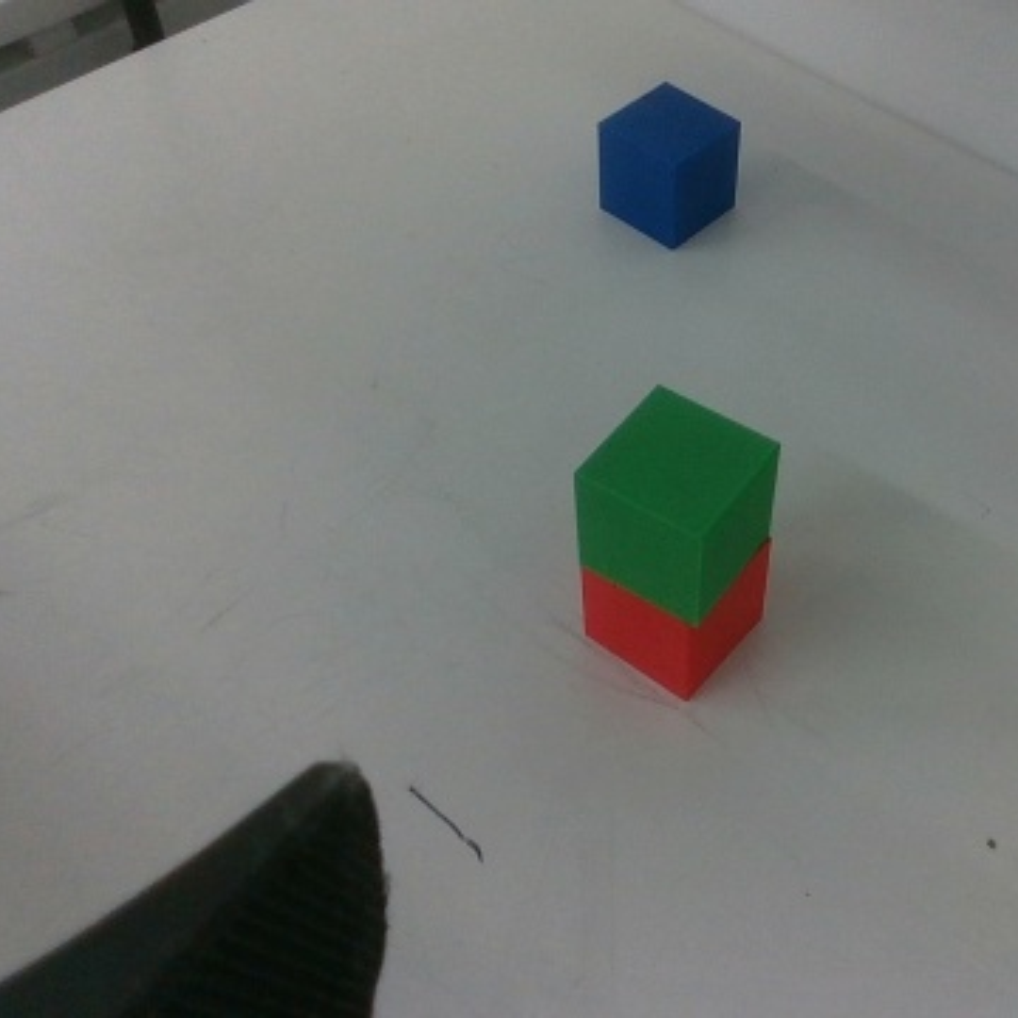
With image rows numbered from the top starting at zero, is the row number of the green cube at [680, 476] larger than that of the blue cube at [665, 137]?
A: yes
B: no
=> A
Using top-left origin pixel coordinates, which of the blue cube at [665, 137] or the green cube at [680, 476] has the minimum vertical coordinate?
A: the blue cube
B: the green cube
=> A
To slide the blue cube at [665, 137] away from the centre of the photo, which side of it should I push, right or left?
A: right
B: left
=> B
